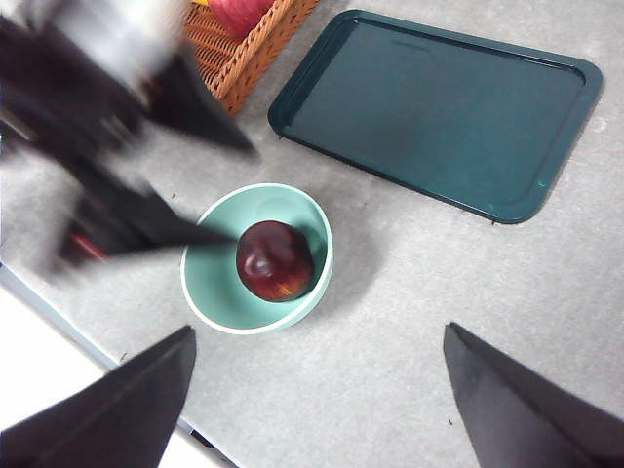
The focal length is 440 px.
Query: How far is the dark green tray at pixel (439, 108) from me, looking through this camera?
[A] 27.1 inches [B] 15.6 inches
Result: [B] 15.6 inches
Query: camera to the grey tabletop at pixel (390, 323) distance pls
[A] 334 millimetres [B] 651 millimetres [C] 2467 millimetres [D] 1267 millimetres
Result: [A] 334 millimetres
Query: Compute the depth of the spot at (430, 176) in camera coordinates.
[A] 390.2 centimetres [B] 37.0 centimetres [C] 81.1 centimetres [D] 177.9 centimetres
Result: [B] 37.0 centimetres
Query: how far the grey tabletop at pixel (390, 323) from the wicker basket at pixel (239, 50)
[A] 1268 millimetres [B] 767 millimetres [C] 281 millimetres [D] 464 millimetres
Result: [C] 281 millimetres
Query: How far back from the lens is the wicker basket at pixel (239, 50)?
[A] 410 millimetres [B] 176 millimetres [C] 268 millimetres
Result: [A] 410 millimetres
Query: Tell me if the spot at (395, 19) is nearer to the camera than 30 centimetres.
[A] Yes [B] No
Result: [B] No
